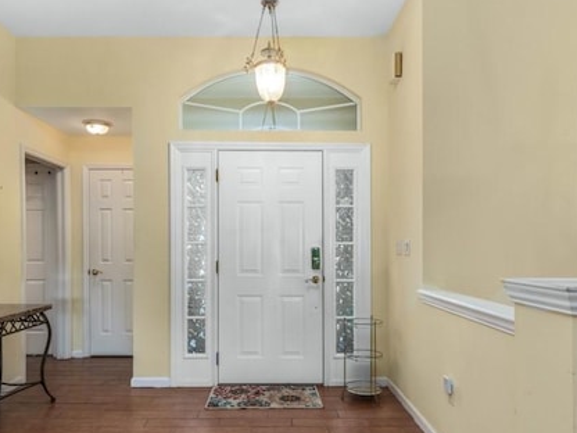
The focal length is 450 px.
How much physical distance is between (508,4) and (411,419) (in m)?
2.80

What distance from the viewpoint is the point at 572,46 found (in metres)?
3.17

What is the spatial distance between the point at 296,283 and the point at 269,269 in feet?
0.82

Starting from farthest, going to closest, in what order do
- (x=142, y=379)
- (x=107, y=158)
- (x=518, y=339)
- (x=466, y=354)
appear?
1. (x=107, y=158)
2. (x=142, y=379)
3. (x=466, y=354)
4. (x=518, y=339)

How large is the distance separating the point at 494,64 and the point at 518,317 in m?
2.04

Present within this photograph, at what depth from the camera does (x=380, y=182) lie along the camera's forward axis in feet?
12.7

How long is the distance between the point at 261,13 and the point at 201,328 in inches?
99.6

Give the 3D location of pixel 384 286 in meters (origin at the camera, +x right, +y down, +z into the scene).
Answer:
(0.80, 0.59, 3.82)

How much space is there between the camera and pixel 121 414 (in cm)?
306

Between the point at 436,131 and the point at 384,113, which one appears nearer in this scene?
the point at 436,131

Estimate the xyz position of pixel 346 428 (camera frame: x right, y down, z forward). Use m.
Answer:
(0.37, 1.37, 2.88)

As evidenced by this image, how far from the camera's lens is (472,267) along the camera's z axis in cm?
299

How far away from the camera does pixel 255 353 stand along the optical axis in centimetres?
375

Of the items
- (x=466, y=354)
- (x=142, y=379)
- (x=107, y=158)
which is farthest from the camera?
(x=107, y=158)

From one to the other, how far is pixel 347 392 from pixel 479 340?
5.28 ft

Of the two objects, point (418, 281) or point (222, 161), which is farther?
point (222, 161)

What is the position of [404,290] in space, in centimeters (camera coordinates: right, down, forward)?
(84, 55, 337)

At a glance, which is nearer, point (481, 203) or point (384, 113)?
point (481, 203)

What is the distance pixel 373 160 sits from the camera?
12.8 feet

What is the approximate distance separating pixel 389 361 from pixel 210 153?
2.28m

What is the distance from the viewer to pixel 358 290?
12.5ft

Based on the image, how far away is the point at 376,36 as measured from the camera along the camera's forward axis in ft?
12.9

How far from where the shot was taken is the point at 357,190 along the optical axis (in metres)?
3.88
